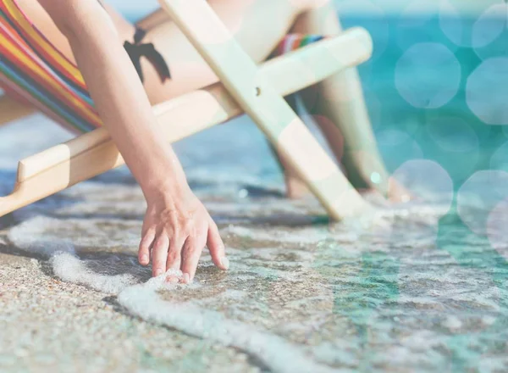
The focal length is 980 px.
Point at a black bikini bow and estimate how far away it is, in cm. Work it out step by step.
Location: (147, 53)
Opposite edges: (134, 34), (167, 78)
Size in pixels = √((167 − 134)² + (78 − 34)²) = 55 px
Real size ≈ 9.5 cm
Distance from the camera = focal length × real size ÷ size in pixels = 980 × 9.5 ÷ 55 = 169.3 cm
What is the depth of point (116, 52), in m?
1.467
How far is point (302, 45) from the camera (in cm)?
182.0
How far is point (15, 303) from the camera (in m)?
1.314
